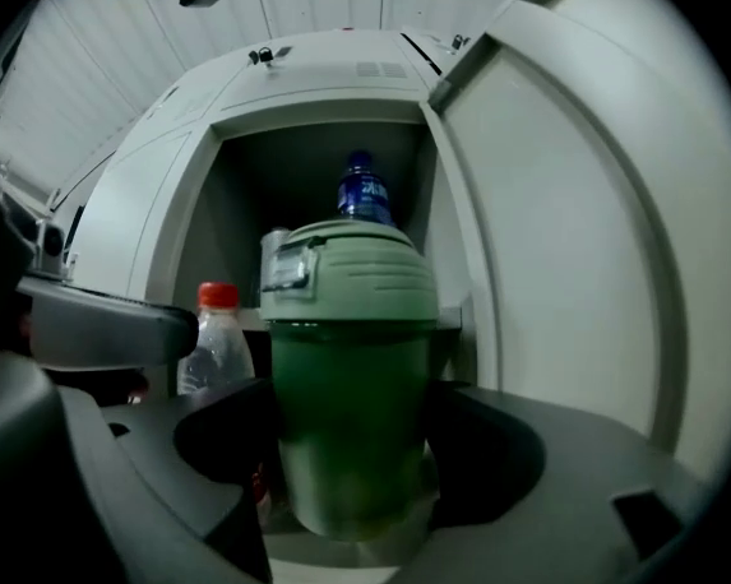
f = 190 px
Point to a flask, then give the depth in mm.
column 350, row 397, 75 millimeters
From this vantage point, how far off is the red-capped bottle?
around 111 millimeters
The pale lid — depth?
around 76 millimeters
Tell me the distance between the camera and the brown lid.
no brown lid in this image
